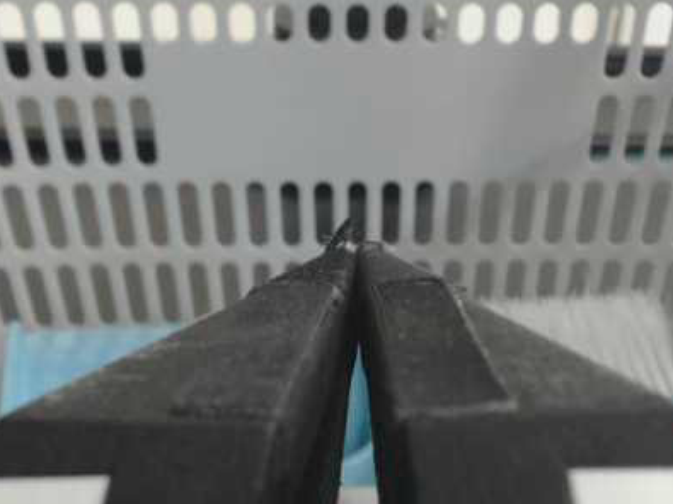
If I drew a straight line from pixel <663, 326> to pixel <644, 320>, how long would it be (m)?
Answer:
0.008 meters
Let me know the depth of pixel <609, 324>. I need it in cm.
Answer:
48.1 centimeters
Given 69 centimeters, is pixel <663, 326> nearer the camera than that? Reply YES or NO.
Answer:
YES
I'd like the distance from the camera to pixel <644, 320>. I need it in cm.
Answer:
48.4 centimeters
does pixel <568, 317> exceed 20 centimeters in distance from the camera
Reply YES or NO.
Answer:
YES
